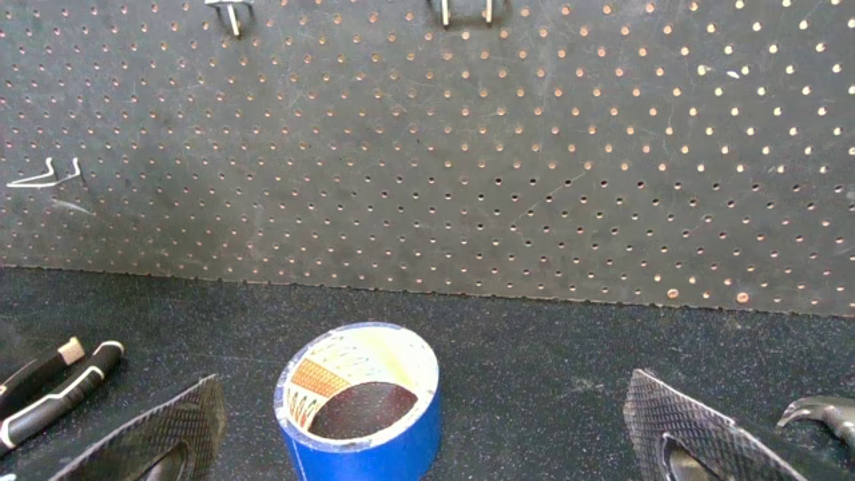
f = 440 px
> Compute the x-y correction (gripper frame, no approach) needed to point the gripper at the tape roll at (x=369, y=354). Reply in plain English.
Move the gripper 3.9 centimetres to the left and 12.2 centimetres down.
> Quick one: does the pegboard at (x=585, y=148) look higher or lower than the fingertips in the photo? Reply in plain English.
The pegboard at (x=585, y=148) is higher in the photo.
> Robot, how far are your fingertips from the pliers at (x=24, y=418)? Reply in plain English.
approx 31.5 centimetres
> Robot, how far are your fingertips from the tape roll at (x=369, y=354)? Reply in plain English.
approx 19.0 centimetres
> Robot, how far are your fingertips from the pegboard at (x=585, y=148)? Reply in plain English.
approx 26.2 centimetres
